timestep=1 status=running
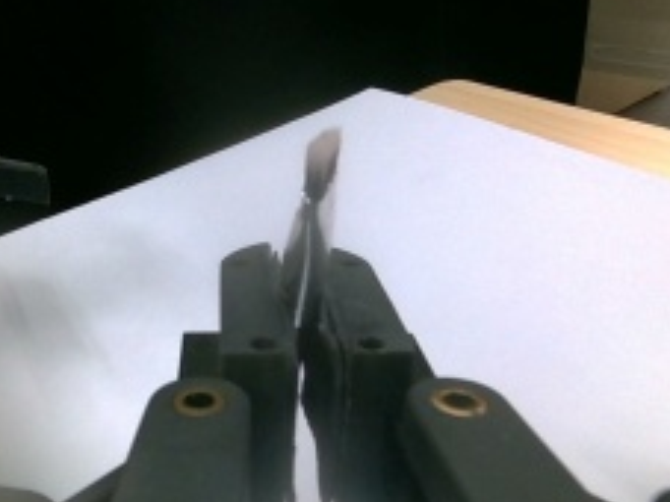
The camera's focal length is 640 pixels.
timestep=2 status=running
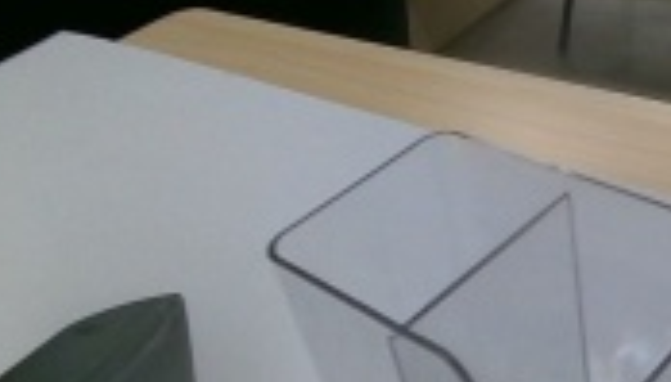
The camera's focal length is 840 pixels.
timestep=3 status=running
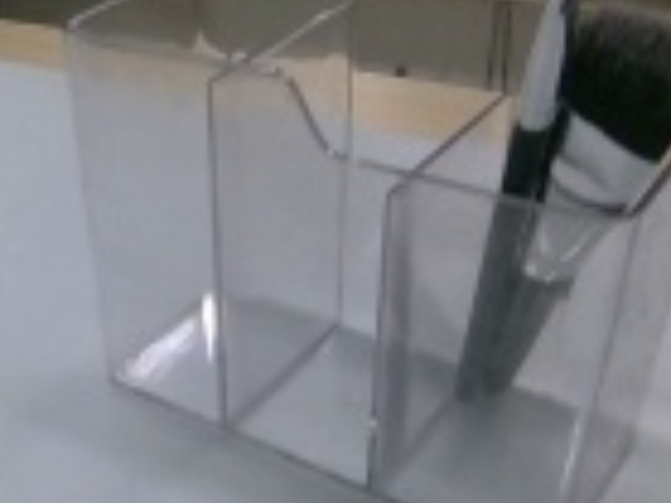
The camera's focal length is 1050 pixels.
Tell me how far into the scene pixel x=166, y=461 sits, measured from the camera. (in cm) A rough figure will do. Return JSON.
{"value_cm": 26}
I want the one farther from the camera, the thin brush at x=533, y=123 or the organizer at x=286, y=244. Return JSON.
{"value": "organizer"}
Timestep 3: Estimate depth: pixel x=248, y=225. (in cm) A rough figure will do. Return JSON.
{"value_cm": 23}
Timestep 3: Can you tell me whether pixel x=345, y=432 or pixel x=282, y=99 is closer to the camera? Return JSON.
{"value": "pixel x=282, y=99"}
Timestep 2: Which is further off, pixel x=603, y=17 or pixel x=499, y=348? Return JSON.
{"value": "pixel x=603, y=17"}
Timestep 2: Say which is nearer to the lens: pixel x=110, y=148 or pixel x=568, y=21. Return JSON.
{"value": "pixel x=110, y=148"}
